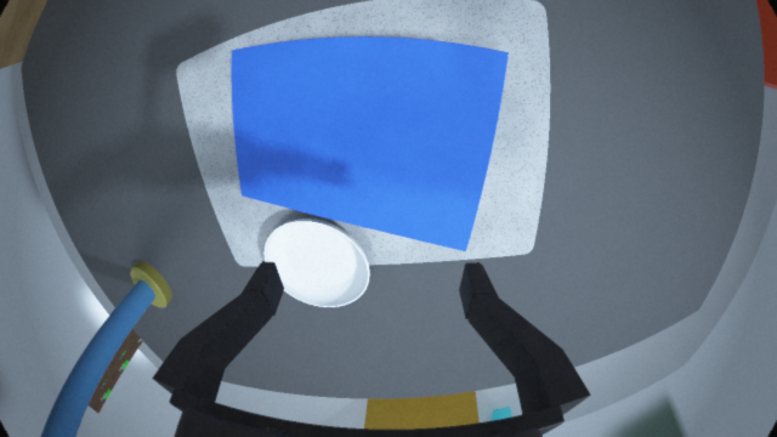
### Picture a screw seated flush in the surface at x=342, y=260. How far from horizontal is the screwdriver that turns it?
90°

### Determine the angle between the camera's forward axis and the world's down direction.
30°

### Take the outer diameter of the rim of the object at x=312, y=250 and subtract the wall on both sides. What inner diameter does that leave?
10.5 cm

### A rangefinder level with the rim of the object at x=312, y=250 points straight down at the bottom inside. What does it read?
1.8 cm

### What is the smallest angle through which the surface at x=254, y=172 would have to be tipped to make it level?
14°

